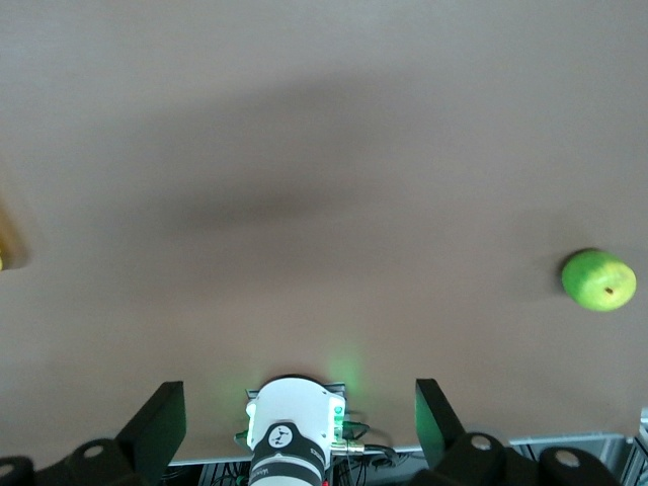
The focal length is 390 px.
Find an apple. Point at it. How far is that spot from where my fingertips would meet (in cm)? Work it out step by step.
Where the fingertips would meet: at (300, 387), depth: about 16.4 cm
Apple: at (597, 278), depth: about 51.6 cm
Forward = object depth - fingertip depth = 51.6 - 16.4 = 35.2 cm
Right of the fingertips: about 37.2 cm
Down from the fingertips: about -1.4 cm
Total distance = sqrt(forward^2 + right^2 + down^2) = sqrt(35.2^2 + 37.2^2 + (-1.4)^2) = 51.2 cm
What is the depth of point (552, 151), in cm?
49.6
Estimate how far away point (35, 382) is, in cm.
74.5
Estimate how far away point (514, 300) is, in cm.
61.3
